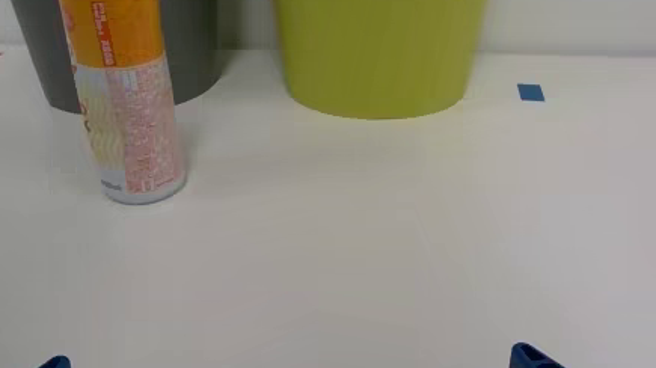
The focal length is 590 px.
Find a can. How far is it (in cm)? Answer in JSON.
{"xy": [112, 24], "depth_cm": 30.4}
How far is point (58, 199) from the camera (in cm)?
37.4
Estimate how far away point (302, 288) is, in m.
0.293
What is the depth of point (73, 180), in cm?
39.5
